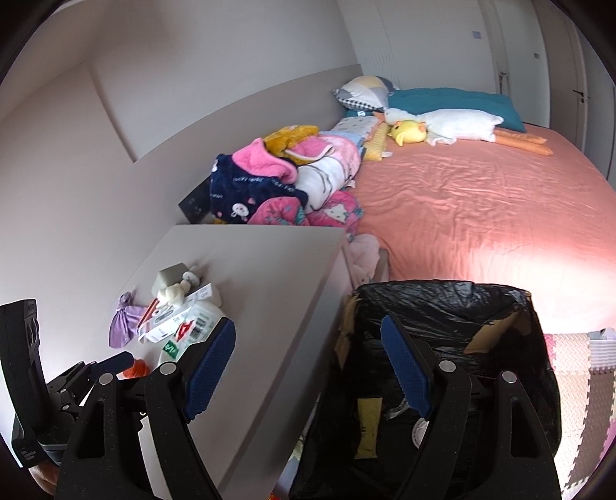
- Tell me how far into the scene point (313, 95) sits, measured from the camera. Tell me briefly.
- Point (313, 95) is at a depth of 117.3 centimeters.
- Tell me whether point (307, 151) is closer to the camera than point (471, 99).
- Yes
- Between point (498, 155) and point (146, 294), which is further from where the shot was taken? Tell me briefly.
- Of point (146, 294) and point (498, 155), the more remote from the camera is point (498, 155).
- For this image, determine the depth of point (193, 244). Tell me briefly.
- Relative to the camera, point (193, 244) sits at a depth of 47.6 centimeters.
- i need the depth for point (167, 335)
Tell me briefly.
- Point (167, 335) appears at a camera distance of 31.0 centimeters.
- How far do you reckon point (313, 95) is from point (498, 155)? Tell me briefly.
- A straight line from point (313, 95) to point (498, 155) would be 110.6 centimeters long.
